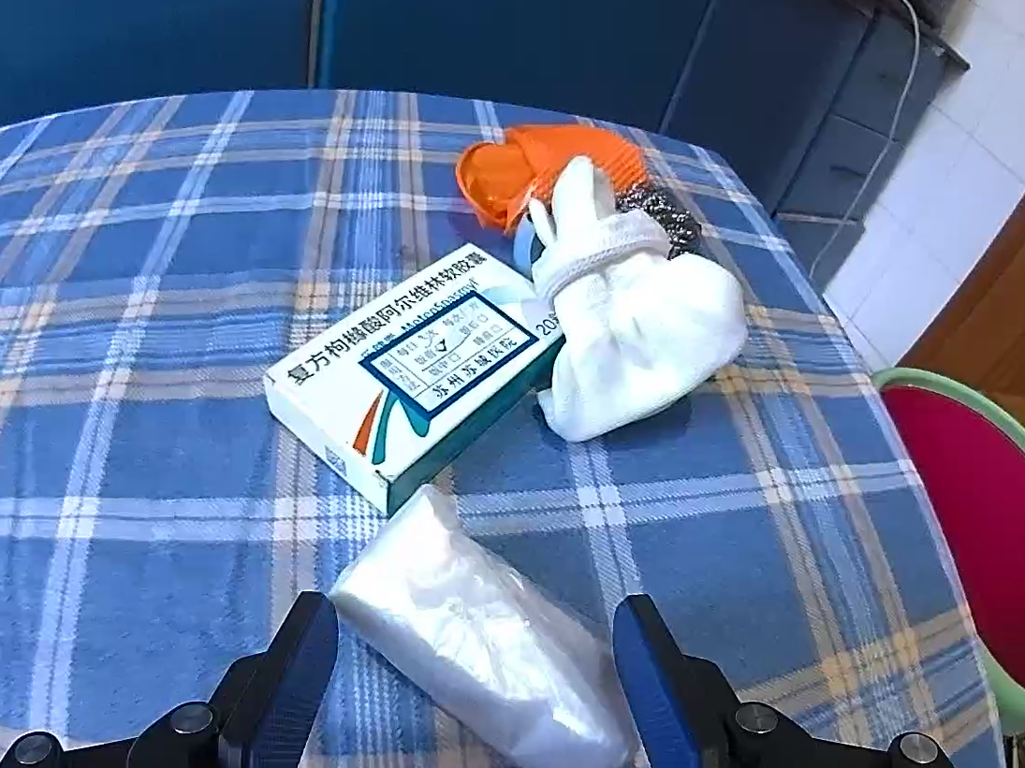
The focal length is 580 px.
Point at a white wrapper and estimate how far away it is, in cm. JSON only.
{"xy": [501, 657], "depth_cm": 10.9}
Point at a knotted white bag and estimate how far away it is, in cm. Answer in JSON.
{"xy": [651, 323], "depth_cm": 14.9}
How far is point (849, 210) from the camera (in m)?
1.016
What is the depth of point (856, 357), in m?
0.235
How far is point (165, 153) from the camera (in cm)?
24.3
